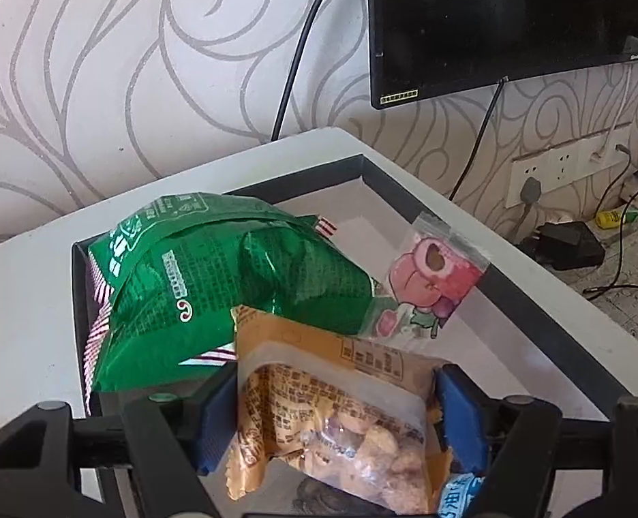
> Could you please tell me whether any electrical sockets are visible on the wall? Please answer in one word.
Yes
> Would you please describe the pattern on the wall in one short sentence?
The wall has a pattern of grey swirling, curling lines on a pale background.
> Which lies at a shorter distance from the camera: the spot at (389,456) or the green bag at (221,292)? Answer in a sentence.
Between the spot at (389,456) and the green bag at (221,292), the one closer to the camera is the spot at (389,456).
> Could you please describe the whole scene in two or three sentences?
A gripper with black and blue fingers is at a tan snack packet with a clear window, above a shallow box with a dark inner rim. A shiny green bag and a small clear packet with a pink cartoon character are also in the box. Behind it are a patterned wall, a black screen, some cables and a row of wall sockets.
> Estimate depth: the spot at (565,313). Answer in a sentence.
The estimated depth of the spot at (565,313) from the camera is 23.9 cm.
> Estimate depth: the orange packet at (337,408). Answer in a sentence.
The orange packet at (337,408) has a depth from the camera of 12.3 cm.
